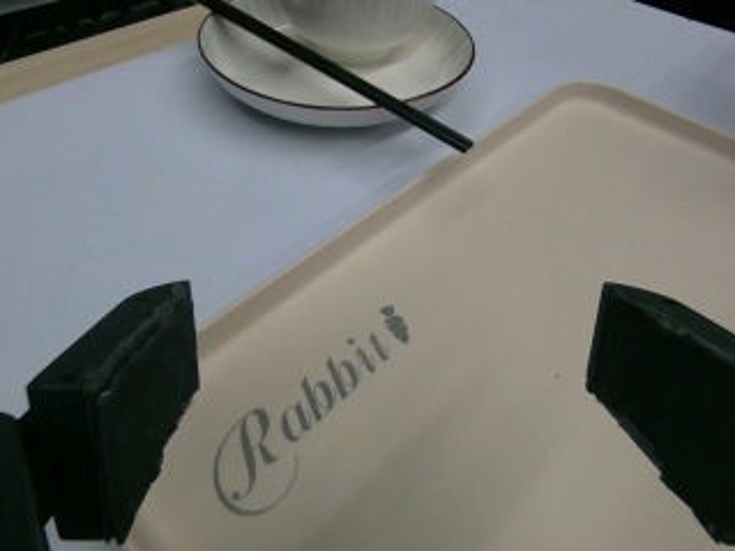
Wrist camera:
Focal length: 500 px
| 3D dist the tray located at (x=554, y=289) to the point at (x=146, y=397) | 8.3 inches |
